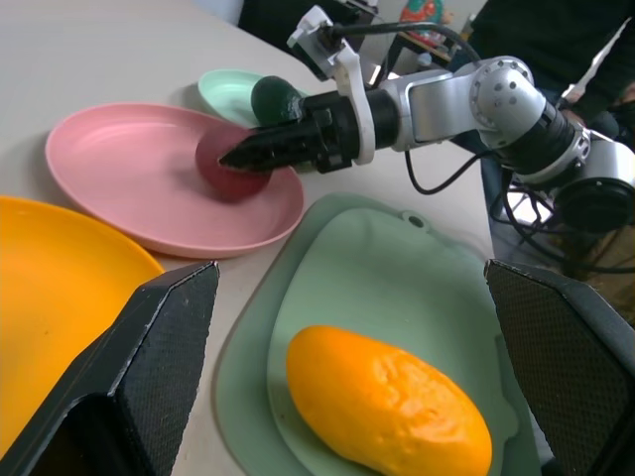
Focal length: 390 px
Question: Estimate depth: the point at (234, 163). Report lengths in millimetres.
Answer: 292mm

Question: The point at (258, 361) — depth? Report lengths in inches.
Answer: 8.5in

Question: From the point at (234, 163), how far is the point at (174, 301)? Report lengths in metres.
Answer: 0.231m

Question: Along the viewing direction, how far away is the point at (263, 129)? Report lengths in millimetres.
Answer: 307mm

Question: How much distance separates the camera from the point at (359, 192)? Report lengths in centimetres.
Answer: 42.2cm

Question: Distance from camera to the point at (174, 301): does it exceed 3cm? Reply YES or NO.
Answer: YES

